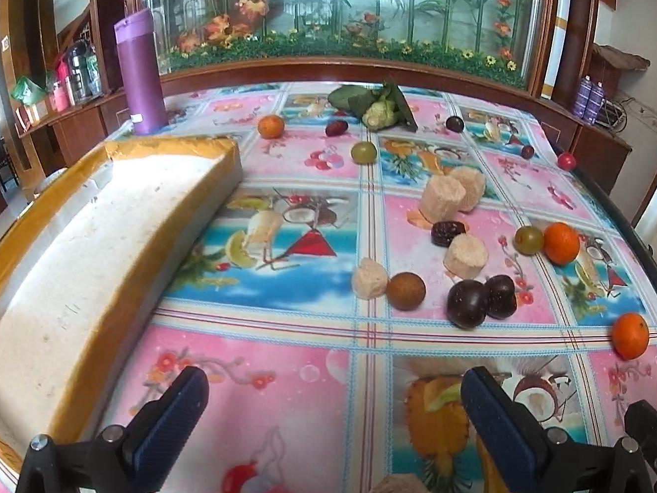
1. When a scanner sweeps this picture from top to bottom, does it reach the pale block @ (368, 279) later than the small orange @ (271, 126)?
Yes.
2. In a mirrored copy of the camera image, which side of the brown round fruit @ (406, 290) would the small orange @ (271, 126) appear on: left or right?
Right.
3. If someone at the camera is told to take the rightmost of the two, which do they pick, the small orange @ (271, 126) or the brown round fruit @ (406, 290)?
The brown round fruit.
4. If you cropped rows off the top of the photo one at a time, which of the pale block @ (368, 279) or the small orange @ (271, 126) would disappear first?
The small orange.
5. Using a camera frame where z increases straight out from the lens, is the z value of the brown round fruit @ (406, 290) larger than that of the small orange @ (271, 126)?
No.
